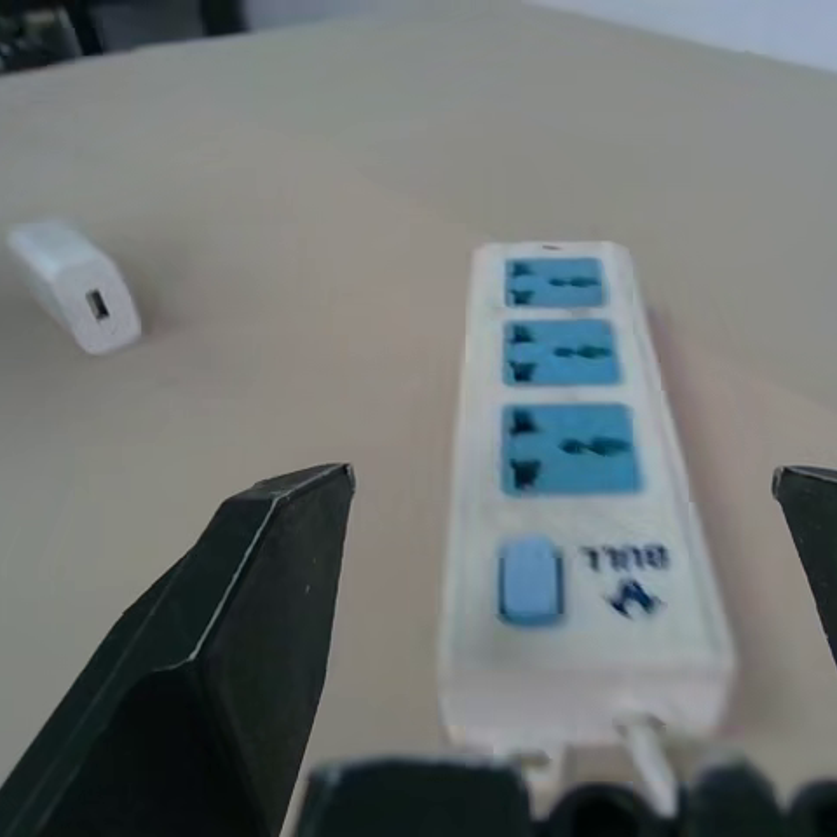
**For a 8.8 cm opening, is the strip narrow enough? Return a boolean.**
True

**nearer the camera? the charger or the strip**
The strip.

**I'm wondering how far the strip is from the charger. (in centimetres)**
19.7 cm.

